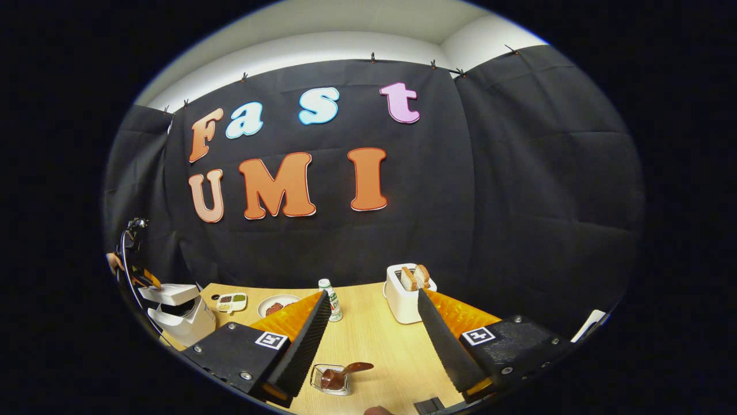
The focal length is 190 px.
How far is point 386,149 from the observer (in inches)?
30.81

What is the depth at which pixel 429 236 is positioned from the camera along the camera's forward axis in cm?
86.5

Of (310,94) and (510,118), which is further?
(310,94)

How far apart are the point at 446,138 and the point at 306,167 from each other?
0.693 metres

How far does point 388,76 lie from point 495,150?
68.8 cm

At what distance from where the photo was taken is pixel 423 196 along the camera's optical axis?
84.1 cm

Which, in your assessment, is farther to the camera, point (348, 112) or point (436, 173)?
point (436, 173)

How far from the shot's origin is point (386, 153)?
0.785m

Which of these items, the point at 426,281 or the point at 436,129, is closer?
the point at 426,281

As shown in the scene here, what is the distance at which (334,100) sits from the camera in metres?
0.712

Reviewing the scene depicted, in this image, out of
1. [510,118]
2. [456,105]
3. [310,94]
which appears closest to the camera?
[510,118]

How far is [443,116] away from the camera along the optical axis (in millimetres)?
781

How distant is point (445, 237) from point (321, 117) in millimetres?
887

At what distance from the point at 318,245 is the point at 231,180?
22.71 inches

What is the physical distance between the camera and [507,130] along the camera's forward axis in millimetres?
576

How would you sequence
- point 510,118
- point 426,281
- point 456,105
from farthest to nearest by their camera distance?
1. point 456,105
2. point 510,118
3. point 426,281

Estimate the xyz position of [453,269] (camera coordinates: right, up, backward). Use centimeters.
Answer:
(45.9, -36.7, -89.3)

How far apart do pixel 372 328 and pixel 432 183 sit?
73.9cm

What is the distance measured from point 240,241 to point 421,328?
92.3 cm

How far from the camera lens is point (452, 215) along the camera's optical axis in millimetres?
861

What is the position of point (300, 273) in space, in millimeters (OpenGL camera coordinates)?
(-350, -359, -831)

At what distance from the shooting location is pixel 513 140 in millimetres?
560

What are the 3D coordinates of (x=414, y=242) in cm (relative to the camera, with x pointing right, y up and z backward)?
(21.8, -18.1, -87.9)
